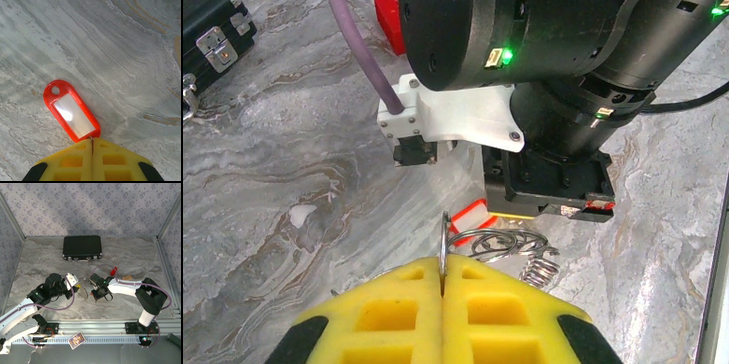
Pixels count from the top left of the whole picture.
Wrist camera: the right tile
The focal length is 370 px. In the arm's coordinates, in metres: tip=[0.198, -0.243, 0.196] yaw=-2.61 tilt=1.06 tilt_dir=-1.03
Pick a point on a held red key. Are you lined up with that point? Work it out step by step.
Held red key: pixel (470, 216)
Where the gripper would land, going straight down: (448, 350)
Offset right in the picture ≈ 0.020 m
Offset up in the picture ≈ 0.091 m
Picture right, in the arm's axes = (cos(yaw), sin(yaw)) = (cos(-2.61), sin(-2.61)) = (-0.862, -0.507)
Picture up, in the arm's axes = (-sin(yaw), cos(yaw)) = (0.507, -0.862)
Move = offset right × picture right + offset up × picture up = 0.020 × (-0.862, -0.507) + 0.091 × (0.507, -0.862) = (0.029, -0.089) m
Target = tip + move = (0.198, -0.243) + (0.029, -0.089) = (0.227, -0.332) m
Distance to move = √(0.029² + (-0.089)²) = 0.094 m
Lined up (within 0.02 m)? 0.094 ≥ 0.02, so no
